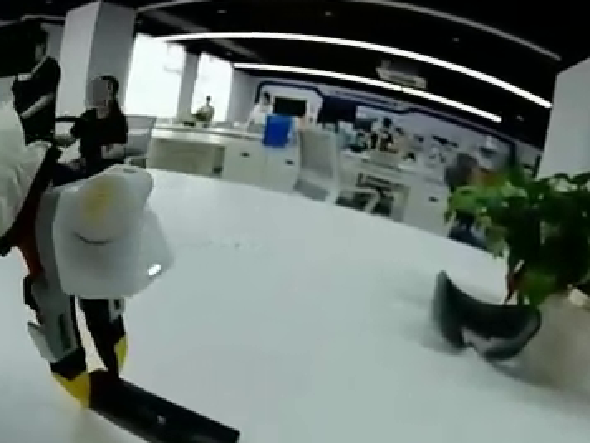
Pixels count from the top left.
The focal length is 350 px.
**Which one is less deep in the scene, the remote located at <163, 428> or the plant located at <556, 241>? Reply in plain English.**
The remote.

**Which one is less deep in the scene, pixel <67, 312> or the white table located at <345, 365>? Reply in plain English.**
Pixel <67, 312>.

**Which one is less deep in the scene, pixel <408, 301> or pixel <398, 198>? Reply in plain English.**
Pixel <408, 301>.

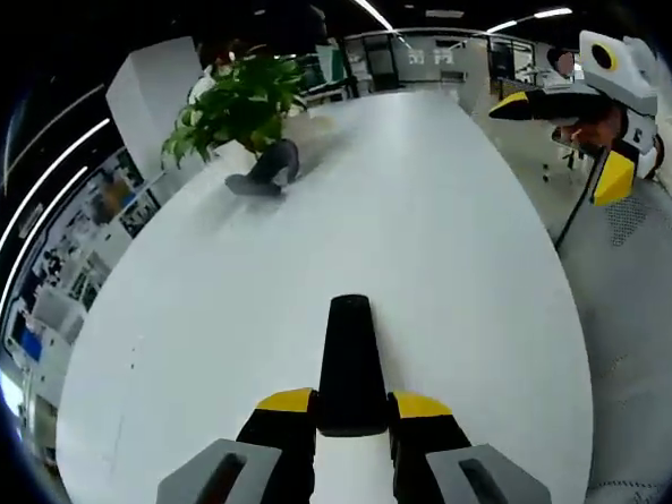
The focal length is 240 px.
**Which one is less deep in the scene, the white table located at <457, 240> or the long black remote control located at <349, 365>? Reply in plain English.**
The long black remote control.

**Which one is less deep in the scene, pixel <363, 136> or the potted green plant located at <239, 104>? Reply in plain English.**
The potted green plant located at <239, 104>.

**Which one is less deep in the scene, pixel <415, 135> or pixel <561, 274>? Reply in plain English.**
Pixel <561, 274>.

